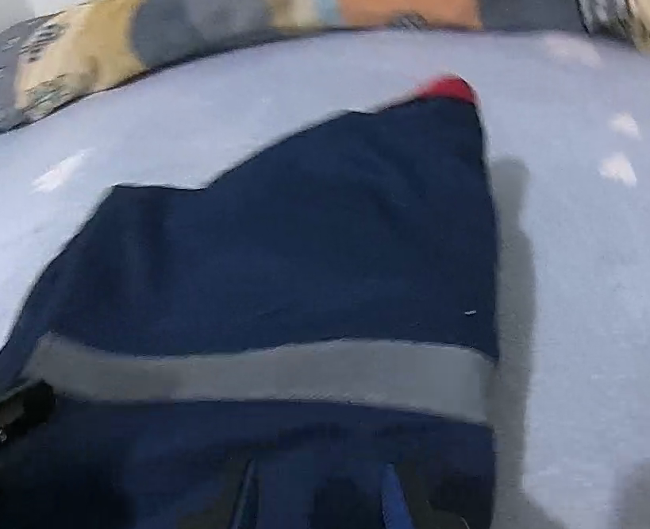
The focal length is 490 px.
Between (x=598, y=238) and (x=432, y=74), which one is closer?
(x=598, y=238)

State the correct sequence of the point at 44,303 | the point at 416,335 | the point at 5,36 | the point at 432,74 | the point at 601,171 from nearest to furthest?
the point at 416,335 < the point at 44,303 < the point at 601,171 < the point at 432,74 < the point at 5,36

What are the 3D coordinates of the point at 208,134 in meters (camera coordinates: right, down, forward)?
(-0.112, -0.129, 0.461)

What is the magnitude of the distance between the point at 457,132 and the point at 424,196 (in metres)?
0.049

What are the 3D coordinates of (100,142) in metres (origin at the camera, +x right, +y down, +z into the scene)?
(-0.267, -0.156, 0.540)

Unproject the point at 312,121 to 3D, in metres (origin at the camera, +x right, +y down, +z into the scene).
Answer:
(-0.011, -0.128, 0.428)

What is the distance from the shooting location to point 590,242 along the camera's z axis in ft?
0.828

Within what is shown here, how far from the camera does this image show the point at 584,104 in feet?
1.198

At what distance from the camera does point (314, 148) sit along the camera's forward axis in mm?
239

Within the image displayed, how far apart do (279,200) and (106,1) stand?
65.7 cm

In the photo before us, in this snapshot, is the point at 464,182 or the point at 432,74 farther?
the point at 432,74

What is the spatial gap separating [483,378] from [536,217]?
150 millimetres

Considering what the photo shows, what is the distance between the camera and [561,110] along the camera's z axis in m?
0.364

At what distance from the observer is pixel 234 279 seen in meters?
0.213

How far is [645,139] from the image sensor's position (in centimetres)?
31.4

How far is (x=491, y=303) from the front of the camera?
0.186 m

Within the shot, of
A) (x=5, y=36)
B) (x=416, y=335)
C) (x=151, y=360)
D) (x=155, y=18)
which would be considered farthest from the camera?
(x=5, y=36)

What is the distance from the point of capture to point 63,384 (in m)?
0.203

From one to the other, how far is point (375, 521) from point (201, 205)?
18.5 cm

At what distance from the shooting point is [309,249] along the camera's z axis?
0.683ft

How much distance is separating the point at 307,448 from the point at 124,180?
370 mm

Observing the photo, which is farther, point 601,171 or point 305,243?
point 601,171

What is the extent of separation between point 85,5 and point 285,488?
0.840 m
